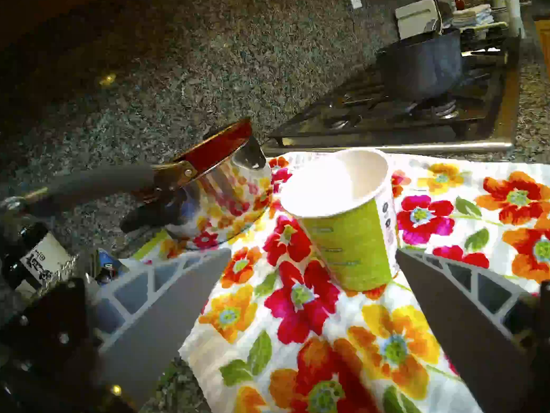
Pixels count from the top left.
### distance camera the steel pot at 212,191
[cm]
31.2

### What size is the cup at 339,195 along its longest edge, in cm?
11.4

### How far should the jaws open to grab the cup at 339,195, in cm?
6.6

